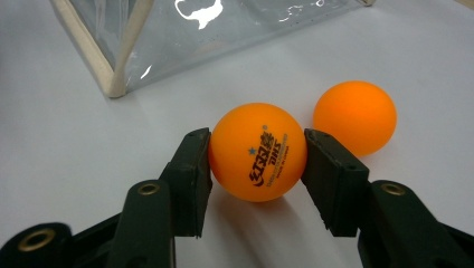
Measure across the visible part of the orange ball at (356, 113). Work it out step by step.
True span ≈ 3.8 cm
Opposite edges: (324, 93), (391, 136)
Apparent span = √((391 − 324)² + (136 − 93)²) = 80 px
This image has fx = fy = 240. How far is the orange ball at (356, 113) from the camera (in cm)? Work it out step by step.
Distance from the camera = focal length × true span ÷ apparent span = 240 × 3.8 ÷ 80 = 11.4 cm
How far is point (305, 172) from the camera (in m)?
0.087
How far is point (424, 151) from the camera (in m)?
0.141
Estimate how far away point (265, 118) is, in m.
0.071
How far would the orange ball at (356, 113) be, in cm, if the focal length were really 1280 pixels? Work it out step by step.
Distance from the camera = focal length × true span ÷ apparent span = 1280 × 3.8 ÷ 80 = 60.8 cm
